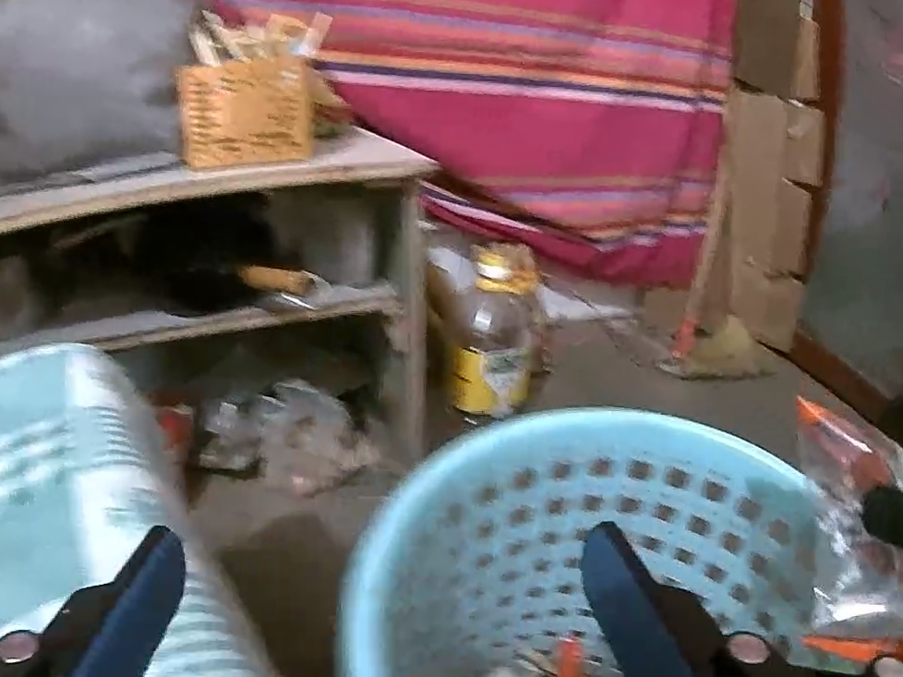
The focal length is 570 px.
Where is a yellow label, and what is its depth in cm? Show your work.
Pixel: (490, 383)
Edges: (452, 383), (527, 383)
Span in the image = 527 - 452 = 75 px
Actual span ≈ 14.8 cm
Distance = focal length · actual span / span in the image = 570 · 14.8 / 75 = 112.5 cm
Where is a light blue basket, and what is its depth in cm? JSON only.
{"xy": [464, 571], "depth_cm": 29.0}
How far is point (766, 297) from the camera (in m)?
1.310
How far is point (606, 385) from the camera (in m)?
1.254
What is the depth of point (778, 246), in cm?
127.2
